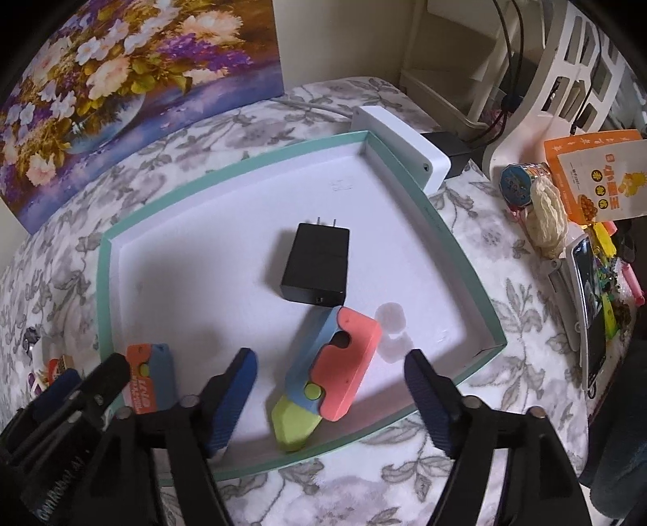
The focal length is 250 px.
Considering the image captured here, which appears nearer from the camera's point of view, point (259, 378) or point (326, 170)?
point (259, 378)

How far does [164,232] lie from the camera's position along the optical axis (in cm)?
19.9

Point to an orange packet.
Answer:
(595, 182)

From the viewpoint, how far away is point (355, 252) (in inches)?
7.70

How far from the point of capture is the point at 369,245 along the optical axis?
19.8 centimetres

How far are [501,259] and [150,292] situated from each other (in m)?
0.330

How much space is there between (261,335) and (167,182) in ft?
0.703

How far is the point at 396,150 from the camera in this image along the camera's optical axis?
19.9 cm

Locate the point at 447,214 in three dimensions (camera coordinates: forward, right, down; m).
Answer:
(0.217, 0.117, -0.069)

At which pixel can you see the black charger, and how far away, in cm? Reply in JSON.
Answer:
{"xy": [318, 266], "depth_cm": 15.9}

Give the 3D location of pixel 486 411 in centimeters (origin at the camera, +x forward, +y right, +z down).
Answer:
(6.0, 5.1, 4.1)

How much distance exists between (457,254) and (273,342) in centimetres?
15.2

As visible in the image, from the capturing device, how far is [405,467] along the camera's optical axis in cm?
14.0

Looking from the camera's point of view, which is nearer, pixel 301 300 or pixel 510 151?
pixel 301 300

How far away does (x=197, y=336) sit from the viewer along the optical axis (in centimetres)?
16.8

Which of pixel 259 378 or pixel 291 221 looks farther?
pixel 291 221

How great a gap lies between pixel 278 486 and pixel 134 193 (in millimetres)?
341

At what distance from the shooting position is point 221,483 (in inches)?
5.13

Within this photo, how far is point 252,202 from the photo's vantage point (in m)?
0.210
